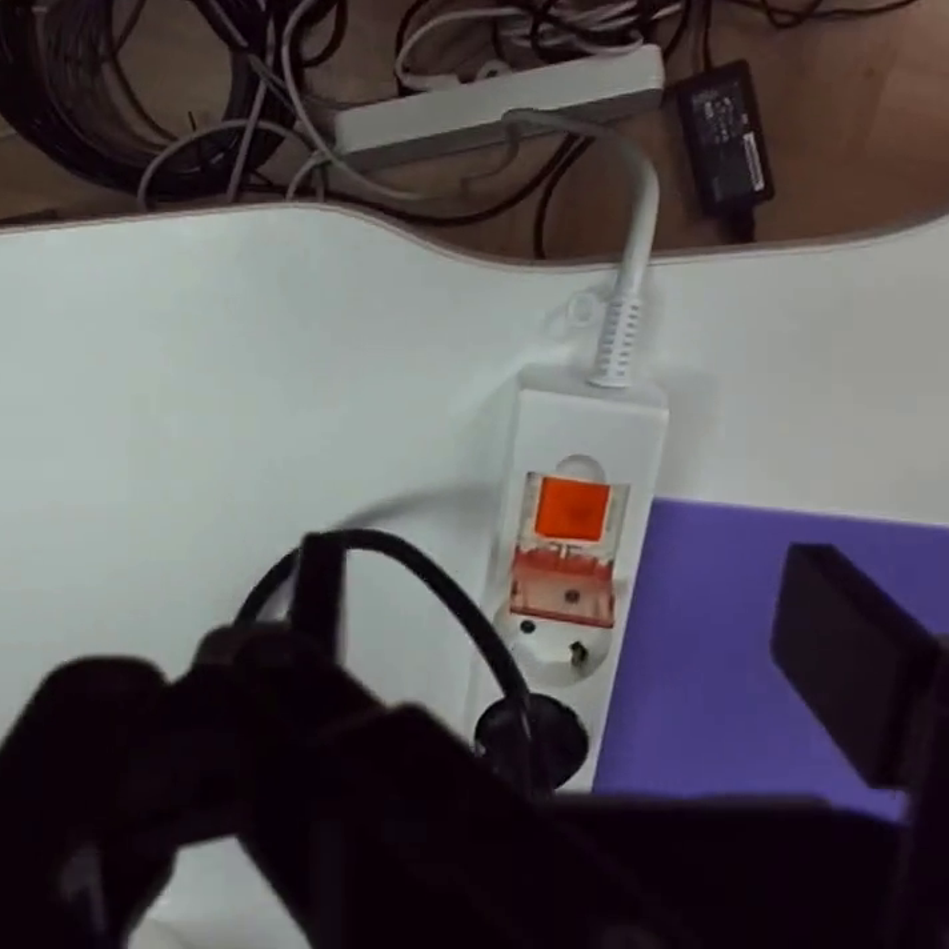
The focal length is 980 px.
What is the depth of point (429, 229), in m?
1.043
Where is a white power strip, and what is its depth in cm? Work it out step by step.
Location: (416, 127)
Opposite edges: (335, 143), (664, 76)
Size in pixels = √((664 - 335)² + (143 - 76)²) = 336 px
Physical size ≈ 32.7 cm
Distance from the camera = focal length · physical size / size in pixels = 980 · 32.7 / 336 = 95.4 cm
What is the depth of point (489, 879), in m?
0.075
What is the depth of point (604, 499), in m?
0.320
